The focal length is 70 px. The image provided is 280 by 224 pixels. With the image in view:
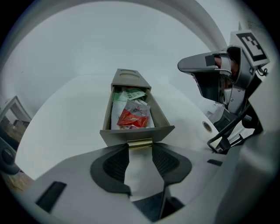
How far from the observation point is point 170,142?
15.1 cm

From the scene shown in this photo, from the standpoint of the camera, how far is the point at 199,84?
0.12 meters

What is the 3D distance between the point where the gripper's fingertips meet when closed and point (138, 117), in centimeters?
5.5

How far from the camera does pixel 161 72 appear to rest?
514mm

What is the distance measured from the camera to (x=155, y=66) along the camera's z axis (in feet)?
1.54

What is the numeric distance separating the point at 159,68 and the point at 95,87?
19.48 inches

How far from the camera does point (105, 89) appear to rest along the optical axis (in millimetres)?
272

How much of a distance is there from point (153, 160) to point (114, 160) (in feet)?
0.24

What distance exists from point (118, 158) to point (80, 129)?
12.5 cm

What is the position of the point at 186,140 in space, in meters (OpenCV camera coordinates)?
(0.134, 0.085, 0.161)

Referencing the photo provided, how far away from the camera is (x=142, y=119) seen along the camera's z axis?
0.14m

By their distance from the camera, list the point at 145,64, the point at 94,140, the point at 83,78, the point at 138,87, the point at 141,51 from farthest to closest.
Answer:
the point at 145,64
the point at 141,51
the point at 83,78
the point at 138,87
the point at 94,140

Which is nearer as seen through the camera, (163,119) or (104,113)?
(163,119)

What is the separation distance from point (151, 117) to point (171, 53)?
596 millimetres

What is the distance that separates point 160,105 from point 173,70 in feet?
1.60

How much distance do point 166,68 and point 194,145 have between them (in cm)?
59.3

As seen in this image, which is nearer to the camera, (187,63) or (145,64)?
(187,63)

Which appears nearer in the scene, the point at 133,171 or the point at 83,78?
the point at 133,171

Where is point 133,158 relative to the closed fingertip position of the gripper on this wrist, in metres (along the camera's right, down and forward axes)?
(-0.021, 0.036, 0.003)

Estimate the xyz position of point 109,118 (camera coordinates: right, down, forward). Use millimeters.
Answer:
(-62, 13, 124)

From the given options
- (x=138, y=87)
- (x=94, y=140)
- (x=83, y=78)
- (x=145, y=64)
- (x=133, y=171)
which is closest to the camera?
(x=133, y=171)

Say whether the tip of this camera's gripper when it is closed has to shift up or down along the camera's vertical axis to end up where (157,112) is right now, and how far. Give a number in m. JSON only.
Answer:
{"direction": "up", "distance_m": 0.052}

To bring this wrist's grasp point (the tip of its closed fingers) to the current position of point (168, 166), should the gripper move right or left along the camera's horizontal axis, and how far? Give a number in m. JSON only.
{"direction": "right", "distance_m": 0.028}

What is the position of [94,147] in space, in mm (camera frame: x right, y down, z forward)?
(-94, 71, 108)

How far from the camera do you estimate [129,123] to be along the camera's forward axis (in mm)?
134

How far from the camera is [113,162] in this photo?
6.2 centimetres

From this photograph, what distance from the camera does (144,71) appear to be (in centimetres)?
48.2
